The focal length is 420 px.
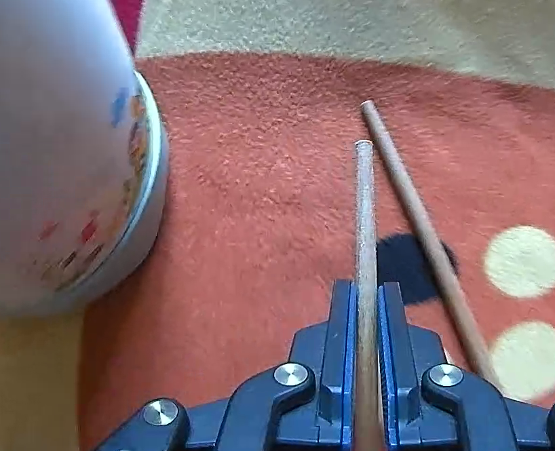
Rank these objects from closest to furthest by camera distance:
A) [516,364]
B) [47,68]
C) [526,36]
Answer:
[47,68], [516,364], [526,36]

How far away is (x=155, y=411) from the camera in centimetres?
7.3

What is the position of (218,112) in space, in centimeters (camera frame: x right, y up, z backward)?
(-2.5, 4.4, -16.3)

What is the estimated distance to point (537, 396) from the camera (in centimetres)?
13.1

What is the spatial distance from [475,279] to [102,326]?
0.140m

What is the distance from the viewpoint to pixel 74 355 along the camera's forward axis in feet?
0.444

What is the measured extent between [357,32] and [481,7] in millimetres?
64

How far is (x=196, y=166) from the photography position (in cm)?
15.8

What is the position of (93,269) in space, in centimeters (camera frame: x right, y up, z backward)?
(-5.8, -1.4, -12.2)

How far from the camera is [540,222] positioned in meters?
0.154

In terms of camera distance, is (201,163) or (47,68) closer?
(47,68)

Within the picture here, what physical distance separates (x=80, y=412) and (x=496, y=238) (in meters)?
0.174

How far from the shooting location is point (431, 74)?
166 mm

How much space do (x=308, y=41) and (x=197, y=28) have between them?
0.158 feet

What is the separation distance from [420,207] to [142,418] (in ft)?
0.395

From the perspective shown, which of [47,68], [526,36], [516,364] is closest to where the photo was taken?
[47,68]

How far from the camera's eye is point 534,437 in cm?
6.1

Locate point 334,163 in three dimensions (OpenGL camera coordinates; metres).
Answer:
(0.022, 0.024, -0.159)

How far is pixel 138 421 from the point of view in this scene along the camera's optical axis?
70mm

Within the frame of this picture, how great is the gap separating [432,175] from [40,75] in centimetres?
14.2

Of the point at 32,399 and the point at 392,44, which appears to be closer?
the point at 32,399

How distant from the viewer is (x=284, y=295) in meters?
0.144
